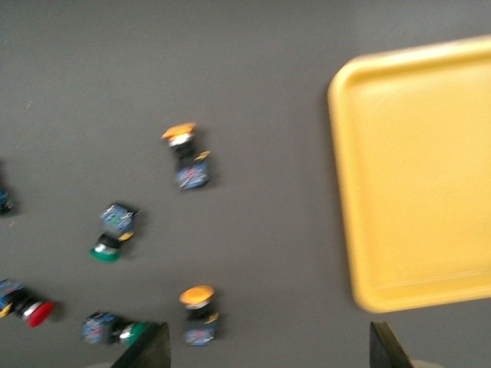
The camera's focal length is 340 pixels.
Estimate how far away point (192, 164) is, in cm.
45.3
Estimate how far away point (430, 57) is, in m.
0.418
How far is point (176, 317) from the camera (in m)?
0.519
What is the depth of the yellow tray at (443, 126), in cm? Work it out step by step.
Physical span: about 33.7 cm
Opposite edges: (436, 45), (468, 299)
Span in pixels = sqrt((468 - 436)^2 + (299 - 45)^2) = 256 px
Distance from the camera = focal length * physical span / span in pixels = 340 * 33.7 / 256 = 44.8 cm
